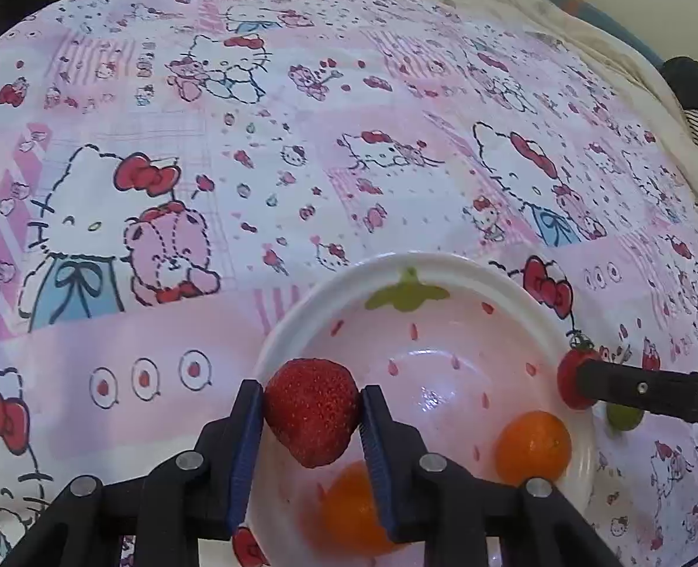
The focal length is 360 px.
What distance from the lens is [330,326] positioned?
16.9 cm

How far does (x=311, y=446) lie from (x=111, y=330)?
10.4 centimetres

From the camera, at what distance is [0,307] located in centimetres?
11.2

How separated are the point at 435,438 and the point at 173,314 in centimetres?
14.2

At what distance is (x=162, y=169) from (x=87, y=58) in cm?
18.2

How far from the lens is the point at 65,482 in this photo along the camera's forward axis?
0.329ft

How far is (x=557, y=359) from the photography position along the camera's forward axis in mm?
191

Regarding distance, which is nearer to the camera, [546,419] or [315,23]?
[546,419]

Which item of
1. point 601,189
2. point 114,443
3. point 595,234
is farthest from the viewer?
point 601,189

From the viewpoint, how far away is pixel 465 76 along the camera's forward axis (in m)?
0.35

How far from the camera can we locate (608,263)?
9.93 inches

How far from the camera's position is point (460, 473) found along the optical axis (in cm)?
7.2

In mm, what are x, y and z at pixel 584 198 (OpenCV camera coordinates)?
(231, -84, 289)

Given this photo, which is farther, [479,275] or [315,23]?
[315,23]

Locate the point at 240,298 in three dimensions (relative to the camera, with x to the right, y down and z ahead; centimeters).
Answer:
(-4.9, 0.7, 15.8)

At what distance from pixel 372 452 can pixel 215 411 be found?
0.08 meters

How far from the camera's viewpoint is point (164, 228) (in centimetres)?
16.2

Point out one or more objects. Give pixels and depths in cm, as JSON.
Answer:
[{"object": "pink cartoon-print cloth", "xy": [189, 219], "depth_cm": 17.1}, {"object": "red strawberry", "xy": [312, 420], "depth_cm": 10.0}, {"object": "white plate", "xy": [401, 277], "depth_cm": 18.9}]
